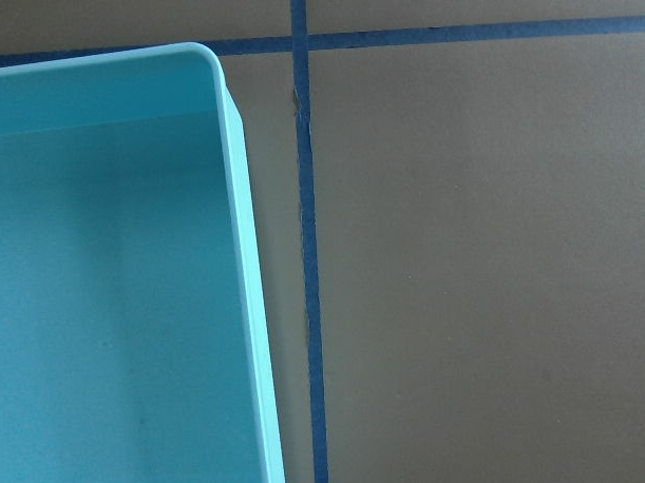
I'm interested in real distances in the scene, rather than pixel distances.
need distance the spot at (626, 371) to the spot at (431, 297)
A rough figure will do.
146 millimeters
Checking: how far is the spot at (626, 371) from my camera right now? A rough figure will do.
340 millimeters
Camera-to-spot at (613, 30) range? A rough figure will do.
322 millimeters
